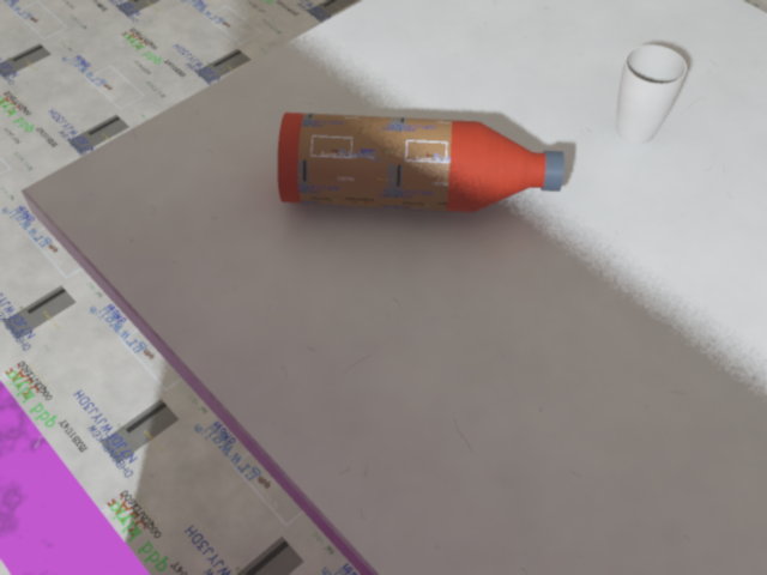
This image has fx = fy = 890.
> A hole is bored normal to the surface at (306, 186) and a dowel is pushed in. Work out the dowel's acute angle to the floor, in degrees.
9
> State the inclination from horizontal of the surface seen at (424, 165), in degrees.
46
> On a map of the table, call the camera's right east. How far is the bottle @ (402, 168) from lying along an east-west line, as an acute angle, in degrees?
4
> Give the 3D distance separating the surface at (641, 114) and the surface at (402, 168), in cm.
20.2
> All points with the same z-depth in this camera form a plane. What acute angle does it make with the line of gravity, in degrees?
53
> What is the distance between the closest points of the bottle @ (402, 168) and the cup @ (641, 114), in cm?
7.6
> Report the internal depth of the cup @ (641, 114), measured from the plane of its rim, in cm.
6.3
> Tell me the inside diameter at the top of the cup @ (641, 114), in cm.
4.4
